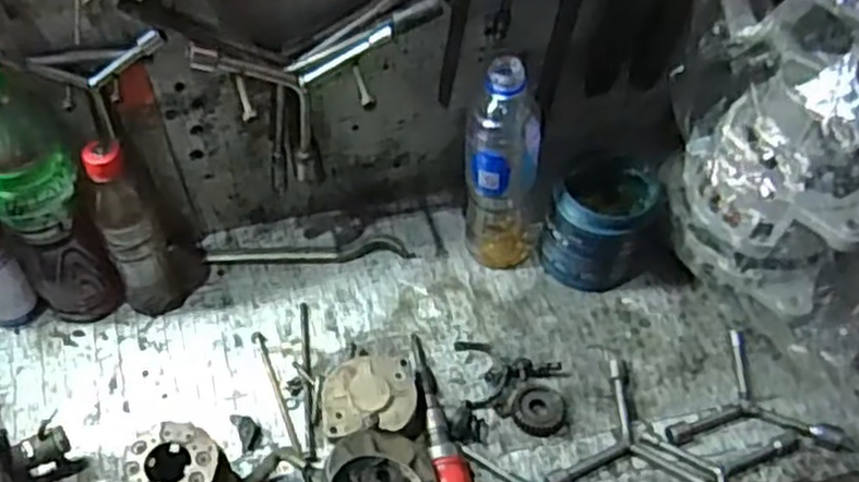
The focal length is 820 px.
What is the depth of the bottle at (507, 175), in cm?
73.0
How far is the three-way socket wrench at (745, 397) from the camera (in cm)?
70.3
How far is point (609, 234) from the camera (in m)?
0.725
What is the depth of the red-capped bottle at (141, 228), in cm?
71.8
